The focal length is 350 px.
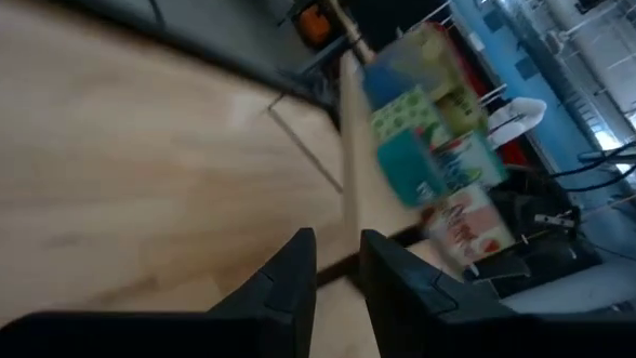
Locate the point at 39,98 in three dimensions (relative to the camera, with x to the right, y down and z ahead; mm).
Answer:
(-186, -53, 228)

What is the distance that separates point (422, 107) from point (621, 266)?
14.996 ft

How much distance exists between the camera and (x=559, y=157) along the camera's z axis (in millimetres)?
3851

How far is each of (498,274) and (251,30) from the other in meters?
3.144

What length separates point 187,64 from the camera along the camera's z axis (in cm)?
40.6

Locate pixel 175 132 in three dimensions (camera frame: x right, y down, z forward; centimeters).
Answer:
(-13.4, -4.4, 32.8)

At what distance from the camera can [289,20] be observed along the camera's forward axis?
417.8 centimetres

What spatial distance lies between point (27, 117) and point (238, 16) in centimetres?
322.0

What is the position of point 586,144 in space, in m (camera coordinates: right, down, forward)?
(2.859, -0.367, 3.757)

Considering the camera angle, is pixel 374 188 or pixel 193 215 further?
pixel 193 215

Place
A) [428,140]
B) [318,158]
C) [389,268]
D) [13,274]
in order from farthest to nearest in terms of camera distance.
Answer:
[318,158] > [428,140] > [13,274] > [389,268]

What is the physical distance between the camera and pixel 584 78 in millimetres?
3719

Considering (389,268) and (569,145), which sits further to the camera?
(569,145)

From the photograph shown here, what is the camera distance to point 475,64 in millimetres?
3997

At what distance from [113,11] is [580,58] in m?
4.605

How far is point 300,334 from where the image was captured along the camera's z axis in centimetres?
6.4

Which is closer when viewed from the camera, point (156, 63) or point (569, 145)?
point (156, 63)

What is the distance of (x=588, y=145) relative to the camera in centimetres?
374.2

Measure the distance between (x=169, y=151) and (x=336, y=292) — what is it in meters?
0.254

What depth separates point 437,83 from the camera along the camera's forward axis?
0.368 metres

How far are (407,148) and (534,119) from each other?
2425 mm

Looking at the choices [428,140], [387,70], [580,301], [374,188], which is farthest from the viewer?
[580,301]

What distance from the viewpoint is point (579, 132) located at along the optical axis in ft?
12.385
